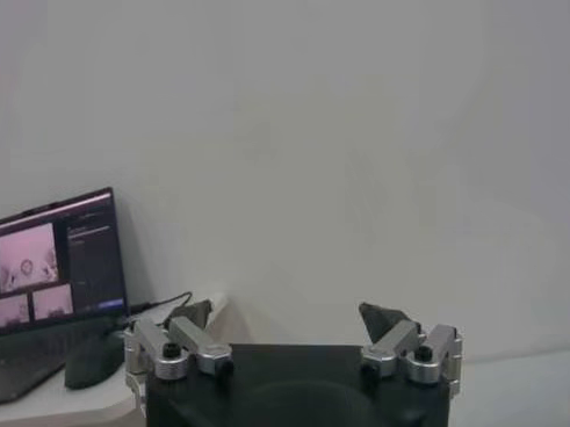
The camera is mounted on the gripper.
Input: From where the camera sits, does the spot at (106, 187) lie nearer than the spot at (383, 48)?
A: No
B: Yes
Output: A: No
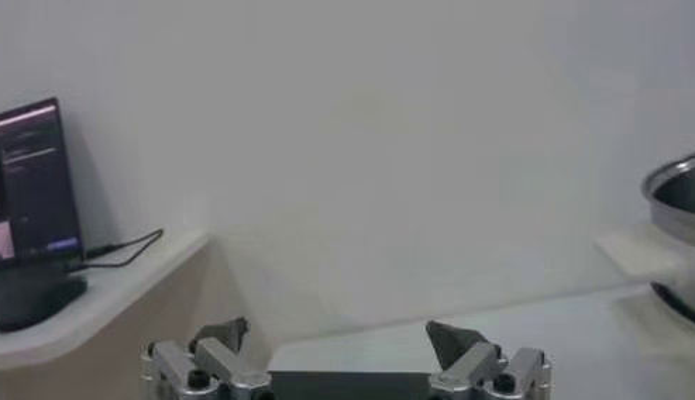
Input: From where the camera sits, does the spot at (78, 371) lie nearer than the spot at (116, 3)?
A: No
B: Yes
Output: A: No
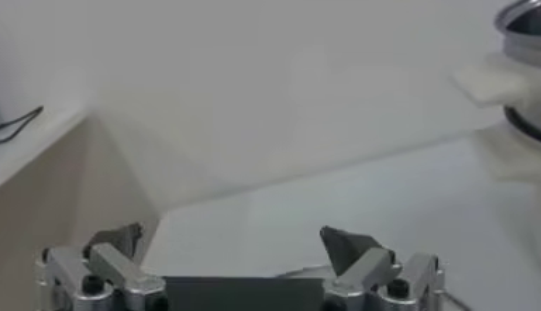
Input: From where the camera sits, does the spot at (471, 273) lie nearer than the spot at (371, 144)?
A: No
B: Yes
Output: B: Yes
